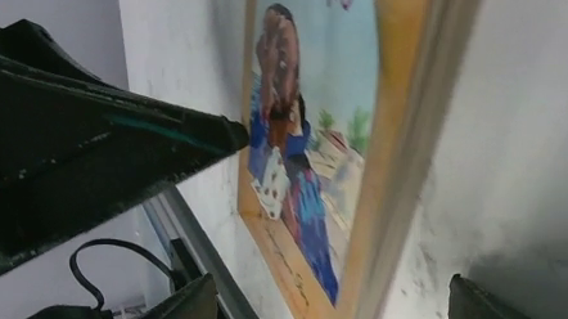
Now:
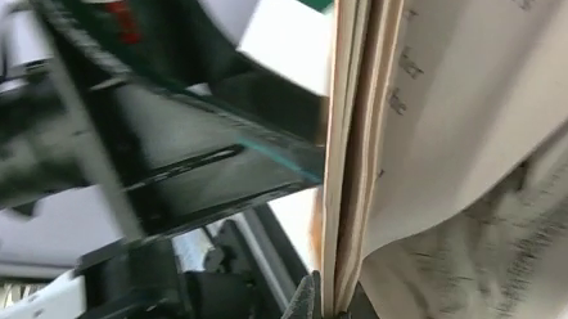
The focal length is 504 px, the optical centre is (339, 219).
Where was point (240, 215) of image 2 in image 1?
[177, 233]
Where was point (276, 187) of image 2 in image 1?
moved
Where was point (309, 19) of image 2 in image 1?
out of view
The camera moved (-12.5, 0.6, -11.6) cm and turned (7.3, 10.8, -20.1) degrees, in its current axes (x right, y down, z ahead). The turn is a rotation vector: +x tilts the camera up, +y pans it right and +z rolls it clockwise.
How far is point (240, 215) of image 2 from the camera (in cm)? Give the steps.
Same point in image 1: (177, 233)
Lens distortion: small
With the camera's turn undone = (177, 233) rotated by (-7.3, -10.8, 20.1) degrees = (59, 221)
Shift in x = 59 - 240 = -181 px
Pixels from centre = 59 - 339 = -280 px
Depth = (focal length * move right - pixels from centre * move ahead) / shift = (504 * (-12.5) - (-280) * (-11.6)) / (-181) = (-6300 - 3248) / (-181) = -9548 / (-181) = 52.8 cm
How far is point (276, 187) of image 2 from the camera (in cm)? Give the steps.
Same point in image 1: it moved, so can't triangulate
Depth by eye: about 20.1 cm
